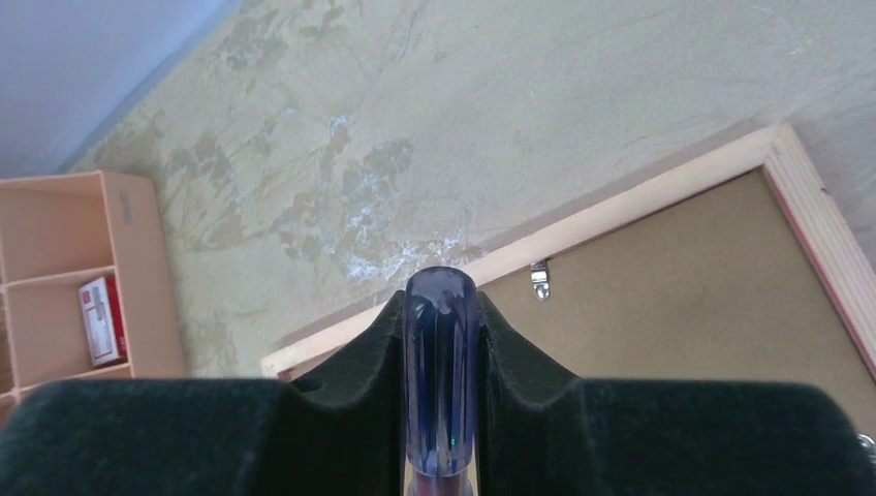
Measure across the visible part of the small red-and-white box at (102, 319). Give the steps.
Actual size ≈ 7.0 cm
Endpoints: (95, 280), (111, 363)
Apparent size = √((111 - 95)² + (363 - 280)²) = 85 px
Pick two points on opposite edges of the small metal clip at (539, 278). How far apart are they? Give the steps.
Actual size ≈ 2.1 cm
Endpoints: (538, 261), (542, 300)
Apparent size = √((542 - 538)² + (300 - 261)²) = 39 px
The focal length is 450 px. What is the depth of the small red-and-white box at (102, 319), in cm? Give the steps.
Depth = focal length · actual size / apparent size = 450 · 7.0 / 85 = 37.1 cm
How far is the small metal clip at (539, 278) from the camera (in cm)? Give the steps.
Depth = focal length · actual size / apparent size = 450 · 2.1 / 39 = 24.2 cm
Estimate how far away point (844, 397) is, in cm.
18.4
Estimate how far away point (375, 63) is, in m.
0.298
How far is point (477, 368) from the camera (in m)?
0.114
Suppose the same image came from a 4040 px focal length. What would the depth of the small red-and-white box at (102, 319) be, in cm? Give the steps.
Depth = focal length · actual size / apparent size = 4040 · 7.0 / 85 = 332.7 cm
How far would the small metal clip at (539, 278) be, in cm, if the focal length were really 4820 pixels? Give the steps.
Depth = focal length · actual size / apparent size = 4820 · 2.1 / 39 = 259.5 cm
